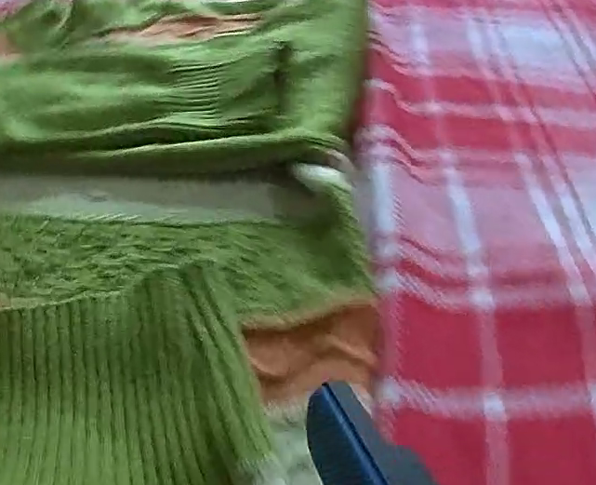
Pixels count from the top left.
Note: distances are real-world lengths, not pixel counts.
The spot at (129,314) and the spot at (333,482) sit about 80 millimeters from each other.
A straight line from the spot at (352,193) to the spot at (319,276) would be 38 millimeters long.
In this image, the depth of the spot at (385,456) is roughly 91 millimeters.
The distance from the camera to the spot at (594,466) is 129 millimeters.
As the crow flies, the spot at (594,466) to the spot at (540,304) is 55 millimeters.
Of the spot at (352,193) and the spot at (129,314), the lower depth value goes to the spot at (129,314).
